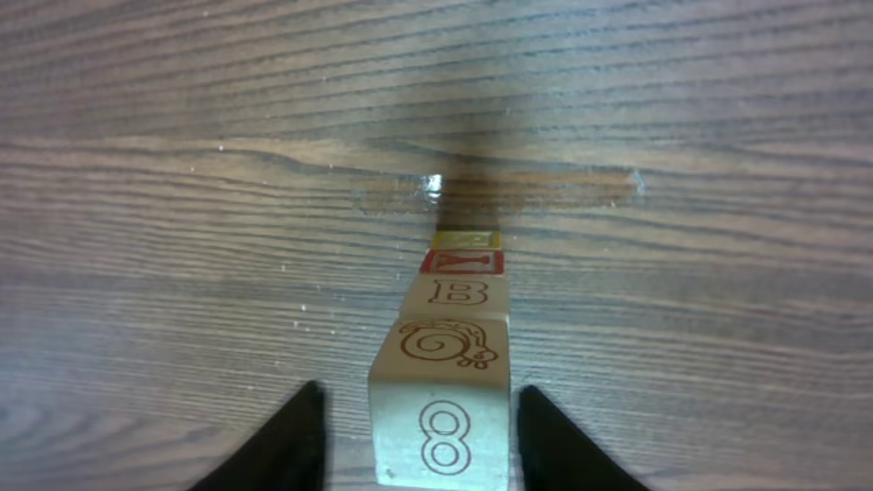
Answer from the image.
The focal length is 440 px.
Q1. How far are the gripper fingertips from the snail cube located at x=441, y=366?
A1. 0.9 centimeters

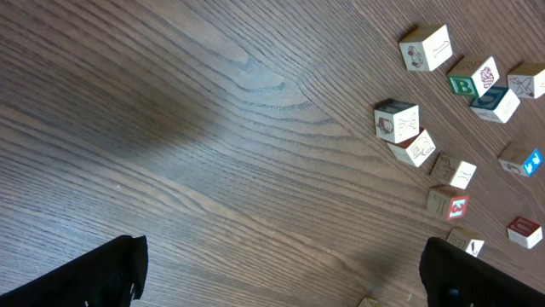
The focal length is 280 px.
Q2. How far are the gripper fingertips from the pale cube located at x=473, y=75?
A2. 30.1 centimeters

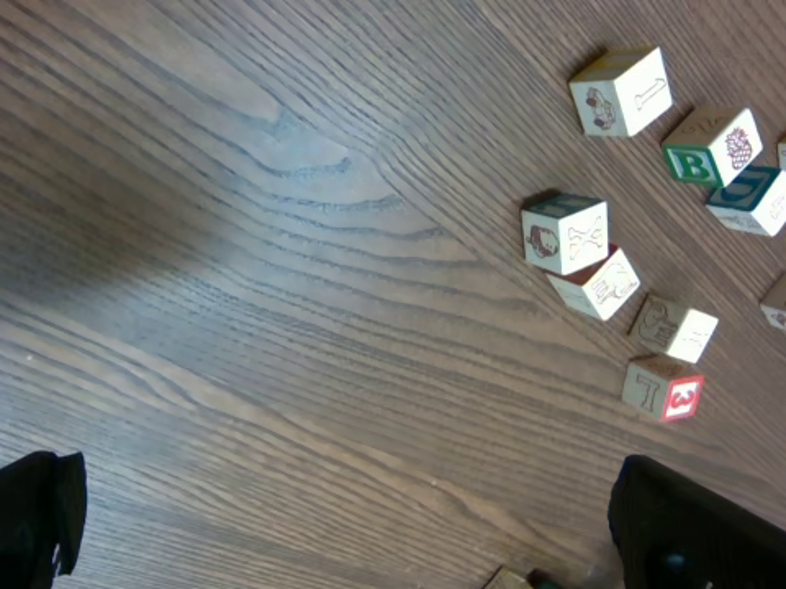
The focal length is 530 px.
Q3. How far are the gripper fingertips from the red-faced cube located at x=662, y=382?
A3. 31.4 centimeters

